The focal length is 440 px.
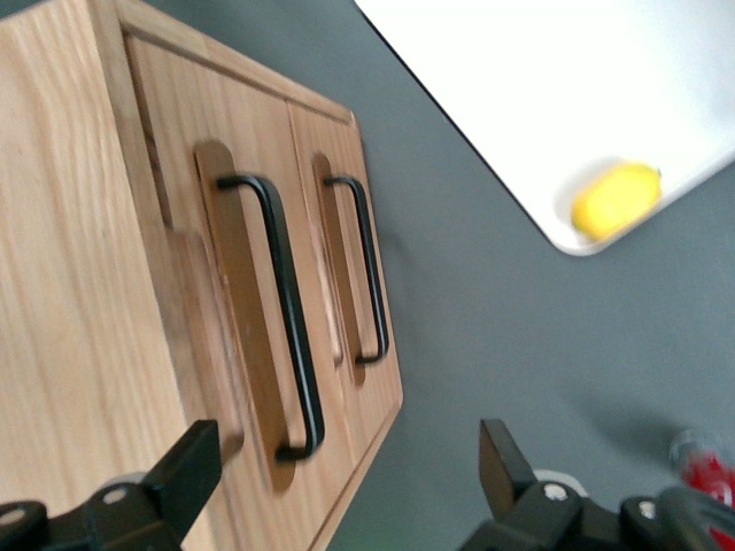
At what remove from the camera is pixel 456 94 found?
1.478ft

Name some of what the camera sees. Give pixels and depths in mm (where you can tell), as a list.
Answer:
- cream tray (551, 69): 421 mm
- yellow fruit (616, 198): 387 mm
- black wire handle (292, 310)

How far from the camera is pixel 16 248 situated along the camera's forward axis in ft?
0.708

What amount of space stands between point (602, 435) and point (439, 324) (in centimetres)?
21.1

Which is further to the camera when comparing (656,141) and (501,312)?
(501,312)

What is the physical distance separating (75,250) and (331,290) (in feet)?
0.656

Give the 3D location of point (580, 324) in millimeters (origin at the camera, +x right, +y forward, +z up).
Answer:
(217, 460, -51)

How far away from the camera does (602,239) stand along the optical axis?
406 millimetres

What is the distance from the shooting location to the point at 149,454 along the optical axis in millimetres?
211

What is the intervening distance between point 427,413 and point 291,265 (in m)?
0.356

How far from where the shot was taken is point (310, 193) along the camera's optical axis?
35.6 cm

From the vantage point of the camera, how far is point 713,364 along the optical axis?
429mm

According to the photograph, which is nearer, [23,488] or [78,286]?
[78,286]

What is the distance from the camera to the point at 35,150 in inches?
7.81

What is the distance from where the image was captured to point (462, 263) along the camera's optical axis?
487 millimetres

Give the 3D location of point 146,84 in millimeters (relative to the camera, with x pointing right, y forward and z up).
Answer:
(-104, 202, 88)

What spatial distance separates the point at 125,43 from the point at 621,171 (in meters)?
0.386

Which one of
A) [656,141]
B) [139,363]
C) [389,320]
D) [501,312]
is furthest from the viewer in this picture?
[389,320]
